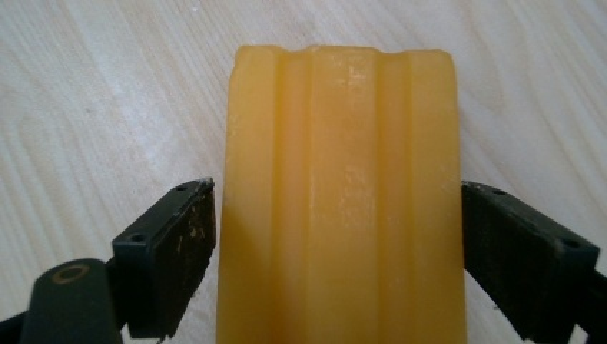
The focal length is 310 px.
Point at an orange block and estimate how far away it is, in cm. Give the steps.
Position in the image: (342, 199)
Edge pixels: (224, 194), (460, 194)
Span in pixels = 460 - 224 = 236 px
Real span: about 5.9 cm
Distance = focal length * real span / span in pixels = 310 * 5.9 / 236 = 7.8 cm
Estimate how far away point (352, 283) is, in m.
0.074
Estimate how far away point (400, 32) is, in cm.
13.3
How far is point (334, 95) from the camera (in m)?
0.080
